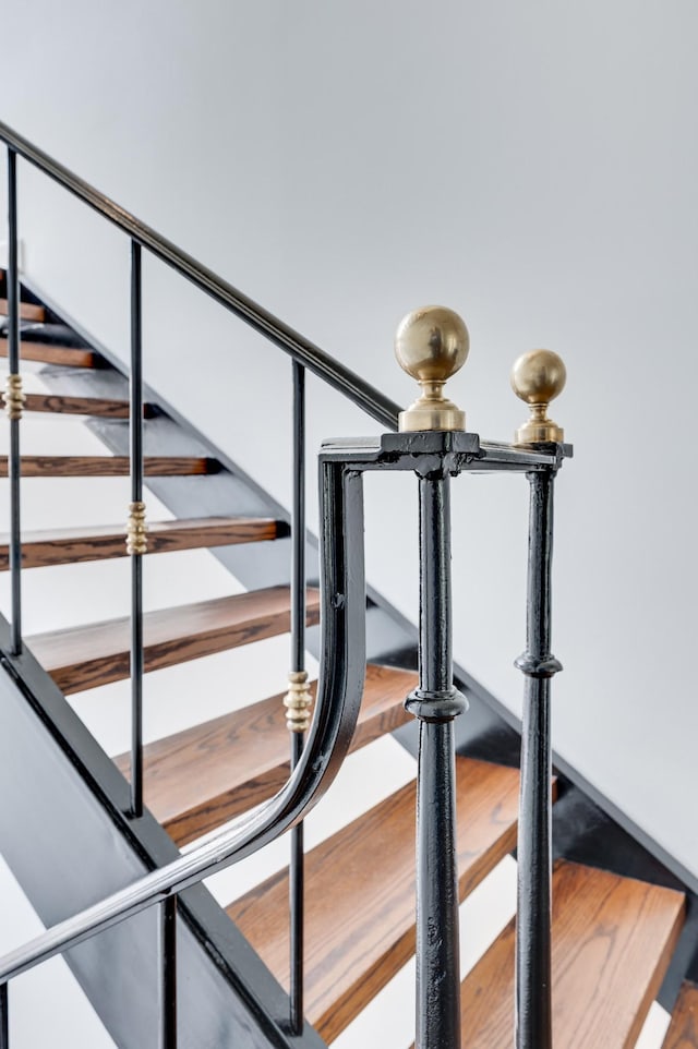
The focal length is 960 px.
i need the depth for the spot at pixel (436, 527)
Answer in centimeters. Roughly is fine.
77 centimeters
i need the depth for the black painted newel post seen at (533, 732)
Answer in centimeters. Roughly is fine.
100 centimeters
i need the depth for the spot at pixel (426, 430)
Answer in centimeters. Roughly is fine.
76 centimeters
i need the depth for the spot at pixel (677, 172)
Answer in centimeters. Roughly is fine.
166 centimeters
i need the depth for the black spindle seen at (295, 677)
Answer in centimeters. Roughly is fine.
111 centimeters
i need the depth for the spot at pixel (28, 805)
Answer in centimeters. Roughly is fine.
134 centimeters
